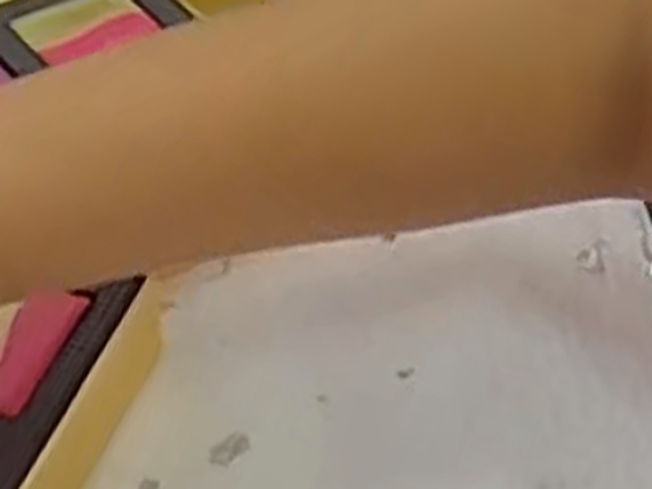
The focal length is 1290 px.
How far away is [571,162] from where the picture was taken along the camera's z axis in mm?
306

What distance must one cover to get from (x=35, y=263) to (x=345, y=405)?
0.107 m

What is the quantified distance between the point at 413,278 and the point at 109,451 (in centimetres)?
10.0

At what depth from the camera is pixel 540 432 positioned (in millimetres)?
331

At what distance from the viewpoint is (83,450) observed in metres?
0.318

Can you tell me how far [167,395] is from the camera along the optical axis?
13.05 inches

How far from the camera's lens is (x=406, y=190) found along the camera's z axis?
0.987 ft

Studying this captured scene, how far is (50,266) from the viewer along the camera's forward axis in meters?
0.261

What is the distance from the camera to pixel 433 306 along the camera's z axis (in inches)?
14.20

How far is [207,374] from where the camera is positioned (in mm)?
338

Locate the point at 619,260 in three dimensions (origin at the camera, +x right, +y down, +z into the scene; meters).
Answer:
(0.085, 0.004, 0.375)

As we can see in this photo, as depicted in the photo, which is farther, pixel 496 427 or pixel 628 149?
pixel 496 427

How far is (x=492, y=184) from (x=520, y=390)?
6.3cm

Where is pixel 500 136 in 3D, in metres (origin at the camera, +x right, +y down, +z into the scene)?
(0.041, -0.025, 0.297)

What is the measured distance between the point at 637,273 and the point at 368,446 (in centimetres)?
10.0

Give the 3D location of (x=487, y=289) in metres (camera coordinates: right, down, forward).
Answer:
(0.046, 0.013, 0.365)

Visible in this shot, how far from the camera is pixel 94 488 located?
31.3 cm

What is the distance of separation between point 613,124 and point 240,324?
11.5 centimetres
